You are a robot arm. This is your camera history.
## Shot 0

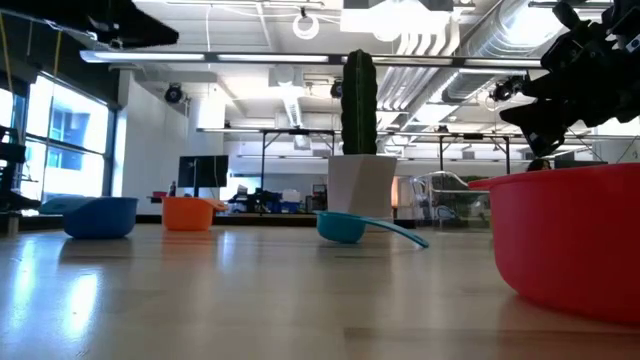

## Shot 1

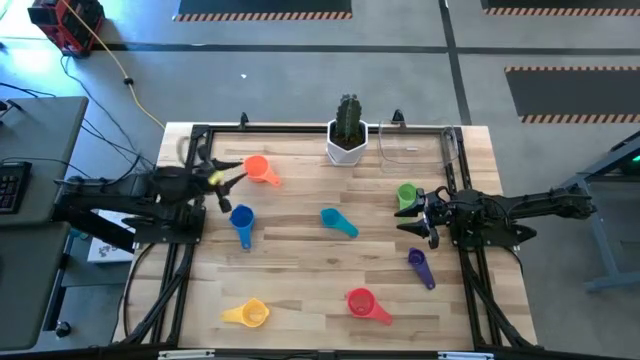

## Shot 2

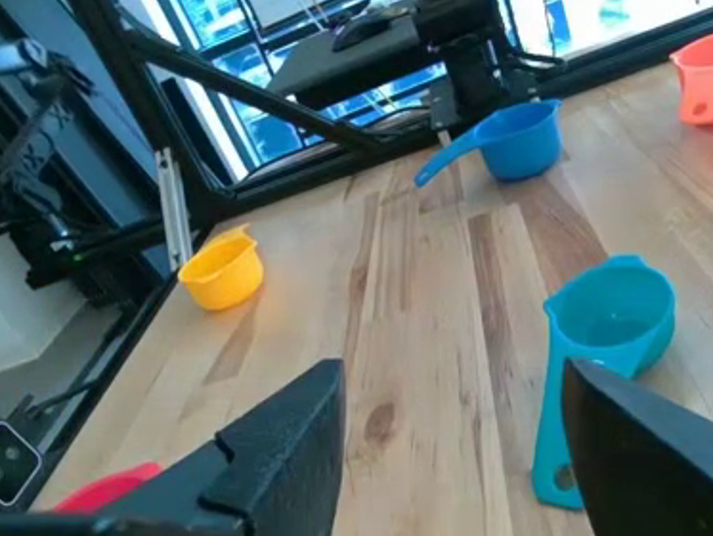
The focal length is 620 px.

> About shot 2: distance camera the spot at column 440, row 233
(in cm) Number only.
51.8
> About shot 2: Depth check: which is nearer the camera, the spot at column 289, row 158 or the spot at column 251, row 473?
spot at column 251, row 473
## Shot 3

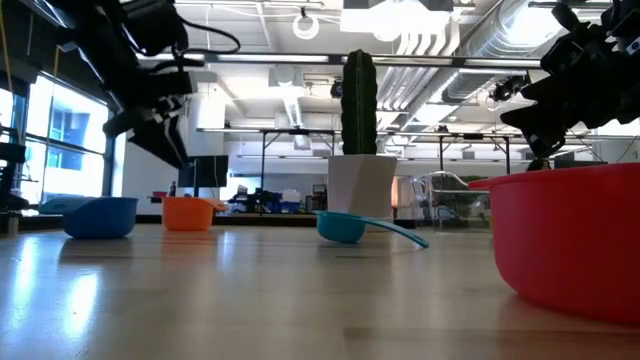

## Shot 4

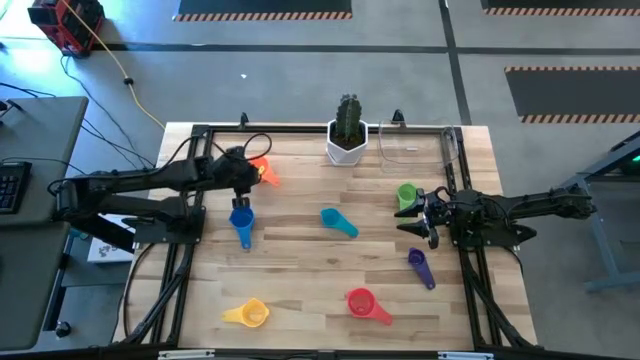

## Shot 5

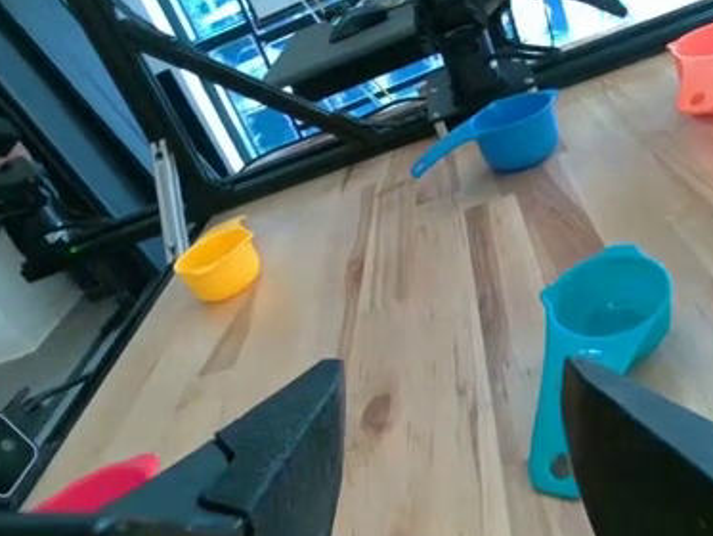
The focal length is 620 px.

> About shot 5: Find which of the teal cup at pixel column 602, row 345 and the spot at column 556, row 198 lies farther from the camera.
spot at column 556, row 198
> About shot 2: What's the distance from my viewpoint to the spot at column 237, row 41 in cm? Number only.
375.5
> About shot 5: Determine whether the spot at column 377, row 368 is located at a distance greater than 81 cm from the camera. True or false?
false
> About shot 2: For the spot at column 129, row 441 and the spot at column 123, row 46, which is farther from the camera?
spot at column 123, row 46
